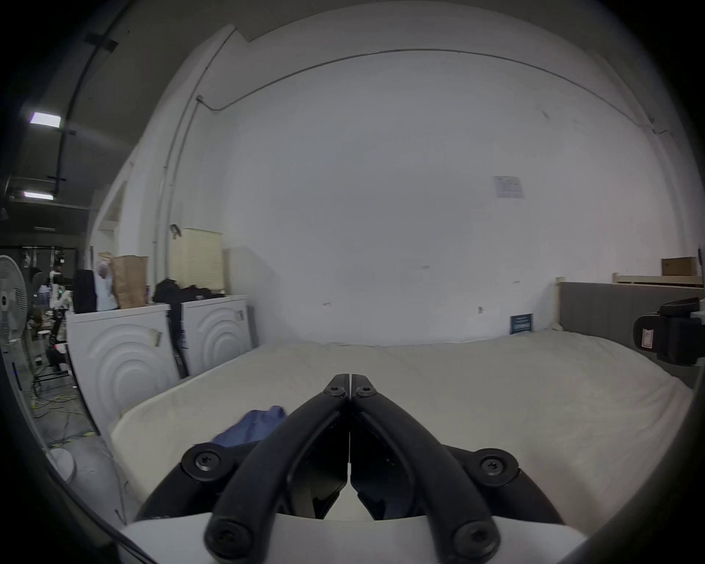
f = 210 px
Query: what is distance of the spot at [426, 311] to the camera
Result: Approx. 121.0 cm
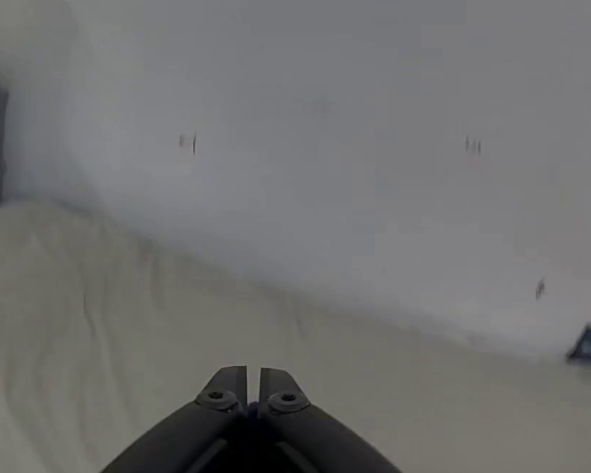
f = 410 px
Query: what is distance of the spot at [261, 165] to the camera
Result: Approx. 94.4 cm
